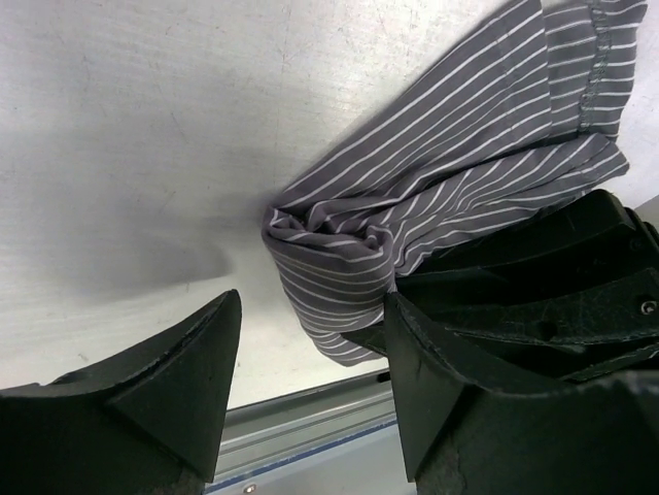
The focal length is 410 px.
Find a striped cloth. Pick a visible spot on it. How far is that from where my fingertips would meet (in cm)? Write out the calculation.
Where the fingertips would meet: pixel (313, 299), depth ≈ 14.9 cm
Striped cloth: pixel (501, 134), depth ≈ 17.2 cm
Ahead = object depth - fingertip depth = 17.2 - 14.9 = 2.3 cm
Right of the fingertips ≈ 8.0 cm
Down from the fingertips ≈ -6.7 cm
Distance = sqrt(ahead^2 + right^2 + down^2) = sqrt(2.3^2 + 8.0^2 + (-6.7)^2) = 10.7 cm
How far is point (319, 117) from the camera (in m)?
0.135
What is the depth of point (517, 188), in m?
0.190
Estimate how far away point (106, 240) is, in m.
0.128
